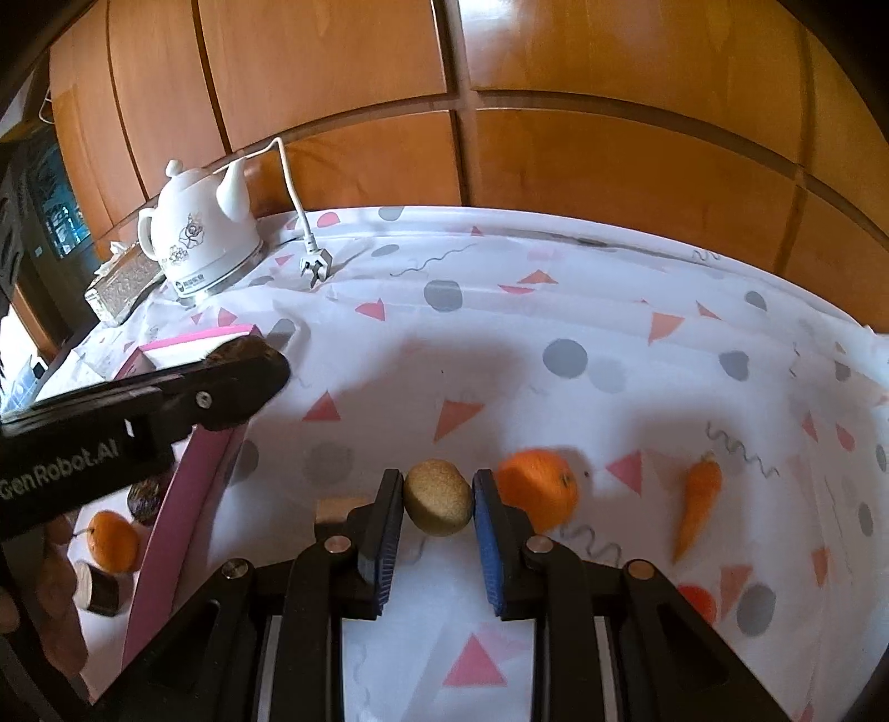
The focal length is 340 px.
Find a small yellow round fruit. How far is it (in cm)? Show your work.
Location: (436, 492)
Edge pixels: (415, 465), (458, 530)
Apparent span = √((458 - 415)² + (530 - 465)²) = 78 px
Actual span ≈ 2.6 cm
Depth = focal length × actual span / apparent span = 340 × 2.6 / 78 = 11.3 cm
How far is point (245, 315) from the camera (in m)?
0.272
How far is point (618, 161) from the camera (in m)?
0.245
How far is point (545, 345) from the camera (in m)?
0.220
